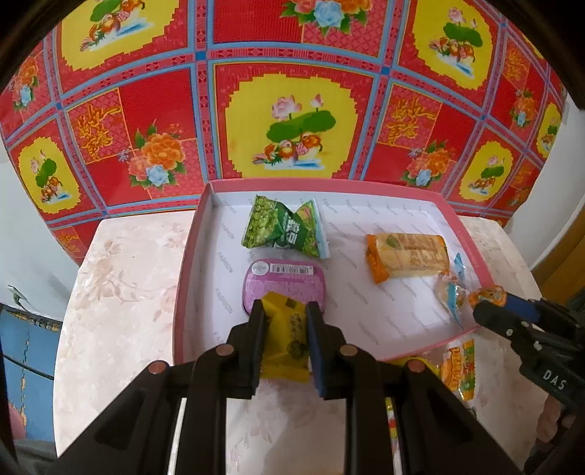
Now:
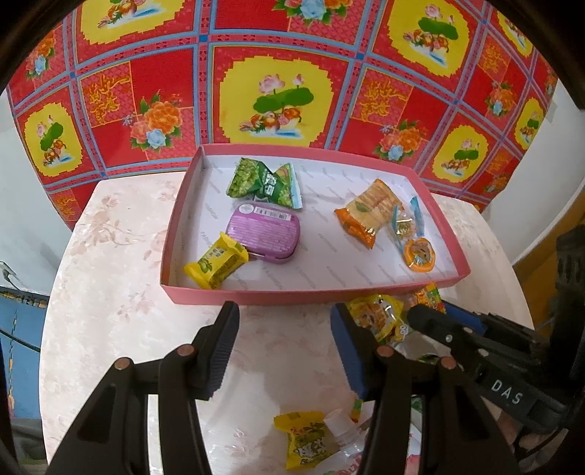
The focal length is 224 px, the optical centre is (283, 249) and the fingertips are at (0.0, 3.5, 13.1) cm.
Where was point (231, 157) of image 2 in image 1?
[245, 193]
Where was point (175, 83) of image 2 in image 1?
[172, 111]
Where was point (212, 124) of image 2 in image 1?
[220, 157]
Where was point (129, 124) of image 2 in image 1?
[125, 159]
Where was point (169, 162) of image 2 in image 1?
[175, 200]
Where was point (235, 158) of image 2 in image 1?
[249, 195]
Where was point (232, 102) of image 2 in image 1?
[241, 130]
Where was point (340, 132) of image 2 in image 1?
[366, 160]
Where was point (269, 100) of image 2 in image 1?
[284, 126]
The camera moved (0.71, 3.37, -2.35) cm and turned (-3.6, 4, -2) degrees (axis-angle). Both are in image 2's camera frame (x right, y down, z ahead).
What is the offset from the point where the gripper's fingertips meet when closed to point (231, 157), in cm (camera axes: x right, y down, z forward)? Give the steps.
In image 1: (245, 193)
Lens distortion: too large to triangulate
Estimated depth ~ 23.6 cm
Right of the camera ~ -5.9 cm
Down from the camera ~ -10.5 cm
From the fingertips = (right, down, depth) - fingertips = (-5.9, -10.5, 23.6) - (0.0, 3.5, 13.1) = (-5.9, -14.0, 10.5) cm
Would closing now pinch that exact spot? no
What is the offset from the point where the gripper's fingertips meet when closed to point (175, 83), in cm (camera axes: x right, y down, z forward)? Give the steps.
In image 1: (172, 111)
Lens distortion: too large to triangulate
Estimated depth ~ 15.2 cm
Right of the camera ~ -10.4 cm
Down from the camera ~ -15.9 cm
From the fingertips = (right, down, depth) - fingertips = (-10.4, -15.9, 15.2) - (0.0, 3.5, 13.1) = (-10.4, -19.4, 2.1) cm
Would closing now pinch that exact spot? no
